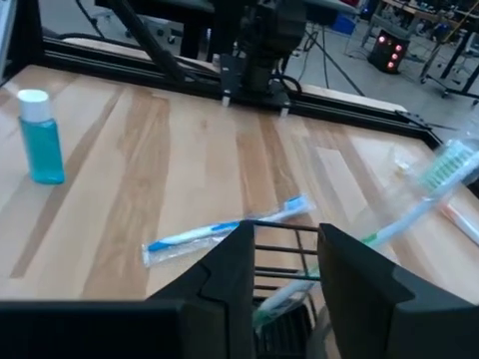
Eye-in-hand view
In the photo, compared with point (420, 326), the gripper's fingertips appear higher.
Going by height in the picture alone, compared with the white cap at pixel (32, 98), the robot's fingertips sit lower.
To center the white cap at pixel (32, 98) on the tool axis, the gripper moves 7.8 inches left and 1.0 inches up.
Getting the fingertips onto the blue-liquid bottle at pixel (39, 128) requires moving 7.9 inches left, 0.0 inches up and 7.2 inches forward.
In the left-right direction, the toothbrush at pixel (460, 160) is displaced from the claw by 3.5 inches right.
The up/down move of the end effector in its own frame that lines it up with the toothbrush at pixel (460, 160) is 0.4 inches up.
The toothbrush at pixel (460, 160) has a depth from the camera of 6.1 inches.
